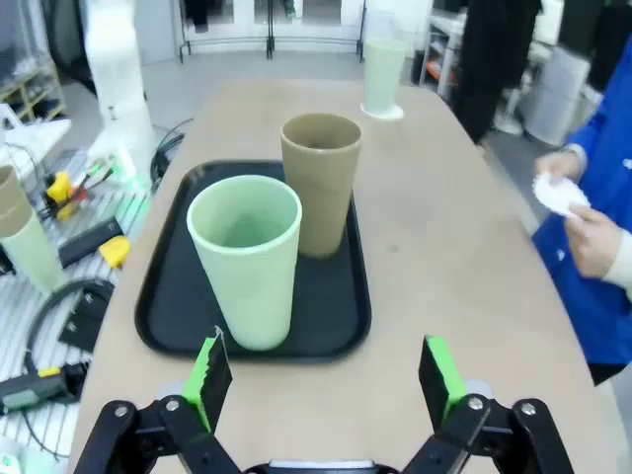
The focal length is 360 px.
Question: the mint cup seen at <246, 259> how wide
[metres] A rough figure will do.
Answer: Roughly 0.08 m.

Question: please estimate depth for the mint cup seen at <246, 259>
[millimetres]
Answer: Roughly 240 mm.

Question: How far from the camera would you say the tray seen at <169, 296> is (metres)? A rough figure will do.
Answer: Roughly 0.39 m.

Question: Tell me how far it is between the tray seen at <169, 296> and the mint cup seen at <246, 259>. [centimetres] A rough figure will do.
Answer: Roughly 20 cm.

